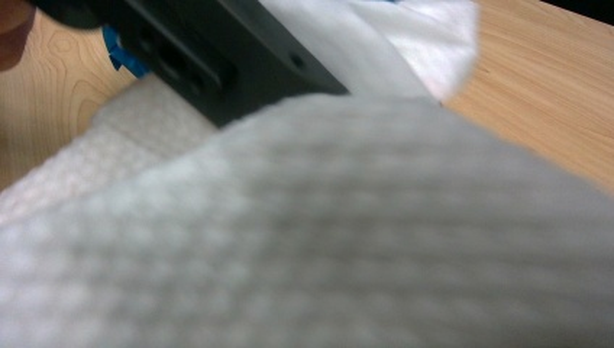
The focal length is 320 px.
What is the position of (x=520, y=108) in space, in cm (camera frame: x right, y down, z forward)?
(15.6, -4.8, 22.8)

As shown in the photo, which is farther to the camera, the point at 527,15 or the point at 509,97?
the point at 527,15

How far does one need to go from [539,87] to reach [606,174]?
9.1 cm

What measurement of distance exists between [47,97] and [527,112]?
34.3cm

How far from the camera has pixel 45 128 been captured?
20.0 centimetres

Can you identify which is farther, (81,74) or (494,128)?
(81,74)

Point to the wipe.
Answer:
[326,232]

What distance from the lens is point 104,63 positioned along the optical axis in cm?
25.3

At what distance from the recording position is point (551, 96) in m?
0.239

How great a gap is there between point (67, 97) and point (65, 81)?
0.072 feet

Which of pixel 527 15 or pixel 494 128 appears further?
pixel 527 15

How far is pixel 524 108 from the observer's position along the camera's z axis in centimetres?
22.8

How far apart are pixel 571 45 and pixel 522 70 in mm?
81

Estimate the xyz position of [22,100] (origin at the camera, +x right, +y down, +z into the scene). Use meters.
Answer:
(-0.198, -0.051, 0.218)

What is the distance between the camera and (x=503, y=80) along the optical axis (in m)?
0.253

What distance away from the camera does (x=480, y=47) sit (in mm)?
287

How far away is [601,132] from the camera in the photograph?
213 millimetres

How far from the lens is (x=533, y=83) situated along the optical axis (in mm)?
251
